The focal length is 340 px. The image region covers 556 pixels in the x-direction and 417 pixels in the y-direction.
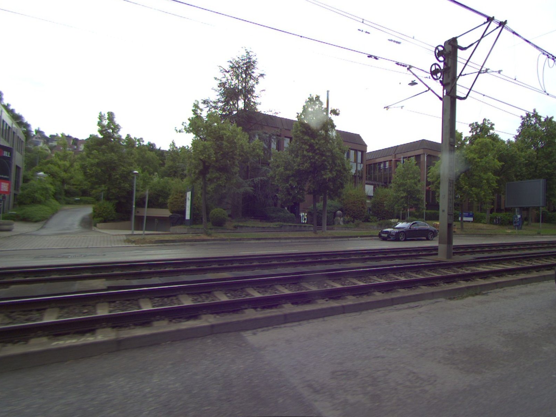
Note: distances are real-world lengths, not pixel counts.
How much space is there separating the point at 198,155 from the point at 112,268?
10.9 meters

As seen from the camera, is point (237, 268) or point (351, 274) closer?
point (351, 274)

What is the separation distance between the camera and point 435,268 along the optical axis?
9.52m

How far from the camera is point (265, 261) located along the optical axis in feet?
30.9

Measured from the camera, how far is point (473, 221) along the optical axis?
4140cm

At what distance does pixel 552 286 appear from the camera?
5277 millimetres

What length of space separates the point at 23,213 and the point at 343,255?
32.1 meters

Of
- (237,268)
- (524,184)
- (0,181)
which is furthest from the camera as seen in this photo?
(524,184)

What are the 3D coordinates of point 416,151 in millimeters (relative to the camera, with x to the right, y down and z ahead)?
(19615, -7757, 47771)

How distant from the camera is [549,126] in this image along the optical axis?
146 ft

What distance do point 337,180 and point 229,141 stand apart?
8.24 meters

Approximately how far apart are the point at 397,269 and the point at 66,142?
53113 mm

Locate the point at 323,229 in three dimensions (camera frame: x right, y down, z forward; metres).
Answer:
(3.53, 1.58, 26.64)

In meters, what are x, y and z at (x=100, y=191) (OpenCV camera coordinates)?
(-17.34, -1.58, 34.03)

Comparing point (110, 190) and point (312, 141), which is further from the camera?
point (110, 190)

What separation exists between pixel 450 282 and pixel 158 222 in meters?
37.2

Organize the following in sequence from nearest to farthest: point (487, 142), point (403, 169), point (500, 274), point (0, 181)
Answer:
1. point (500, 274)
2. point (0, 181)
3. point (403, 169)
4. point (487, 142)

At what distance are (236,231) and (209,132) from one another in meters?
6.55

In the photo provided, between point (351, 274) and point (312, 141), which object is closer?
point (351, 274)

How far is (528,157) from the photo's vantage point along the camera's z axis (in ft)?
142

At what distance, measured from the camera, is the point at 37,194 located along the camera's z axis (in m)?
34.1

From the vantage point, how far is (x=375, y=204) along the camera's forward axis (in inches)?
1625

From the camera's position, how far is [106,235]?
2153 cm
